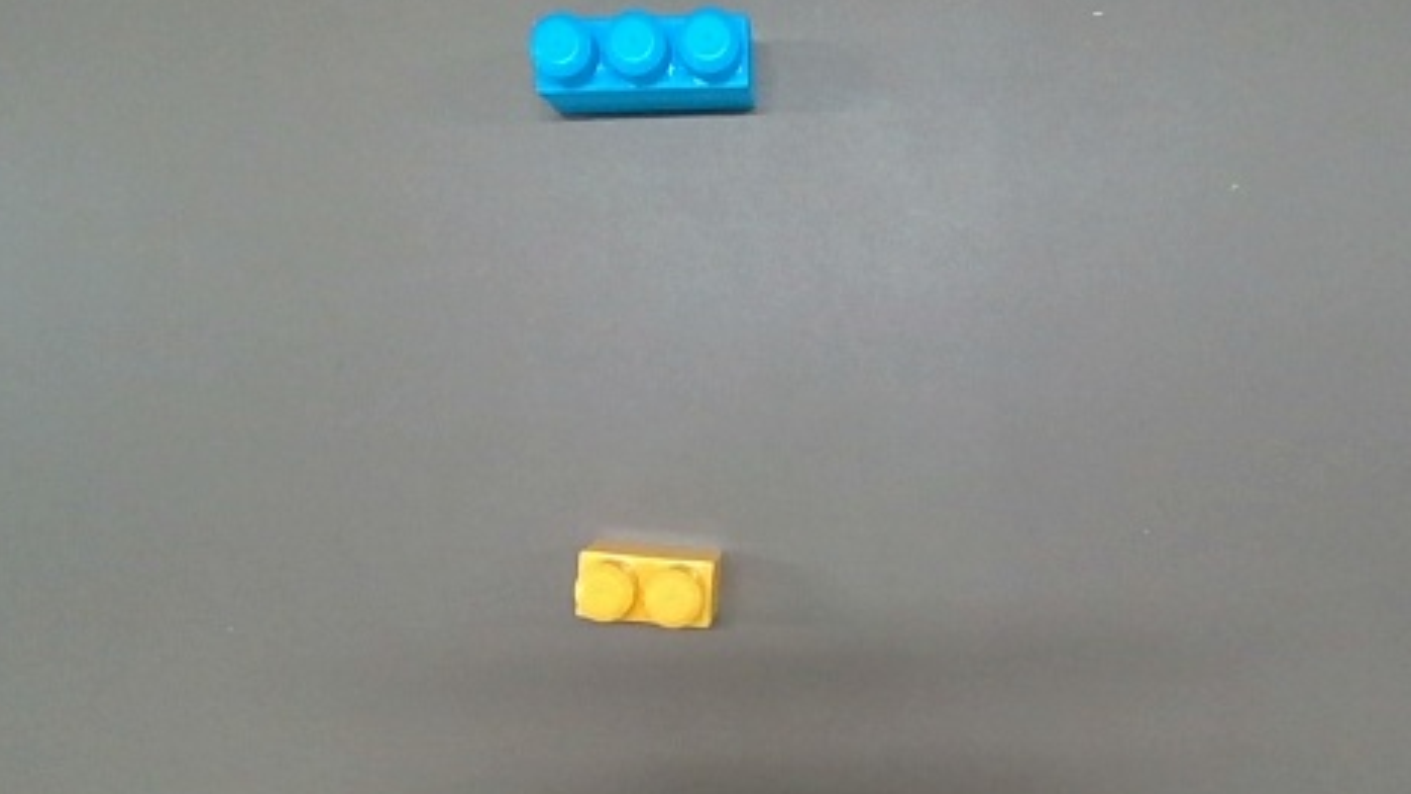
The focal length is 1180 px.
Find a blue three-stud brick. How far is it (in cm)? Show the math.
Location: (631, 59)
Edges: (534, 64), (749, 58)
Apparent size = sqrt((749 - 534)^2 + (64 - 58)^2) = 215 px
Actual size: about 9.3 cm
Distance = focal length * actual size / apparent size = 1180 * 9.3 / 215 = 51.0 cm
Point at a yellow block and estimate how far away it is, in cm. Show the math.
Location: (625, 580)
Edges: (576, 580), (715, 590)
Apparent size = sqrt((715 - 576)^2 + (590 - 580)^2) = 139 px
Actual size: about 6.3 cm
Distance = focal length * actual size / apparent size = 1180 * 6.3 / 139 = 53.5 cm
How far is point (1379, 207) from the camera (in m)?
0.543
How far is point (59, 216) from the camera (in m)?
0.564
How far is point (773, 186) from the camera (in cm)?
55.2
